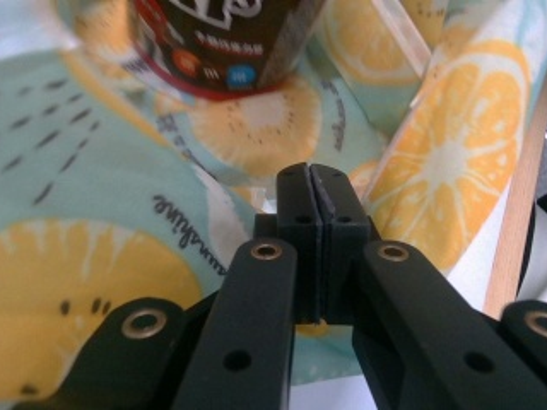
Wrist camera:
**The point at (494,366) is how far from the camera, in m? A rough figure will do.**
0.05

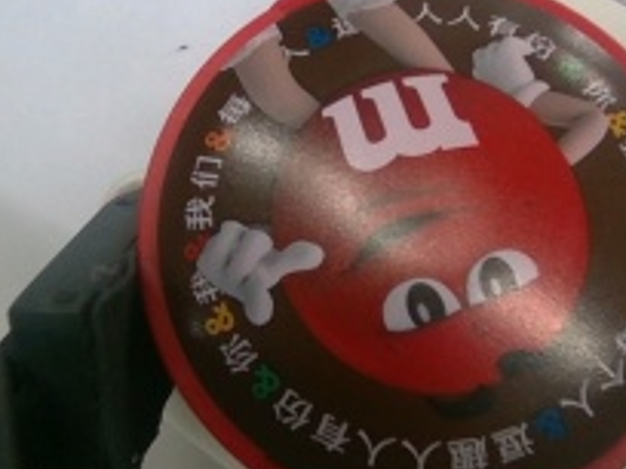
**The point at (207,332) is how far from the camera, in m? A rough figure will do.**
0.07

